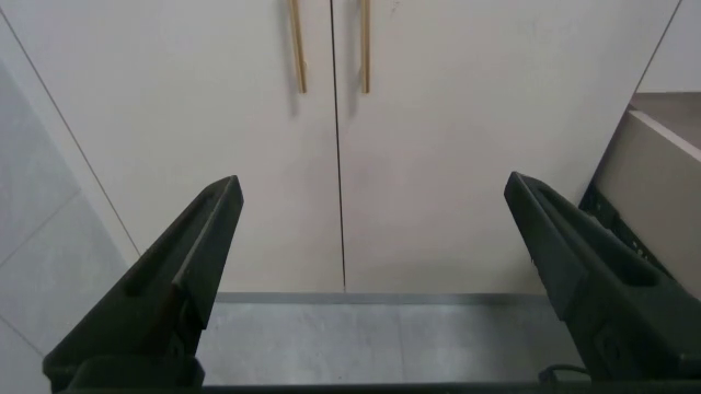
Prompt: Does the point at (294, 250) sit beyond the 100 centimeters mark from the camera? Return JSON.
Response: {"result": false}

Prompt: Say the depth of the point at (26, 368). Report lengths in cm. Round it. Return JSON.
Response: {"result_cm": 49}

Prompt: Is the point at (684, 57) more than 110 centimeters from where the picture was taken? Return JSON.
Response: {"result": false}

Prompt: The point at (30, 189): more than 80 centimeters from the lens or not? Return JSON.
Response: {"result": false}

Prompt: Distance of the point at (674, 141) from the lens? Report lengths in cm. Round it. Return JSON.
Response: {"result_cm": 42}

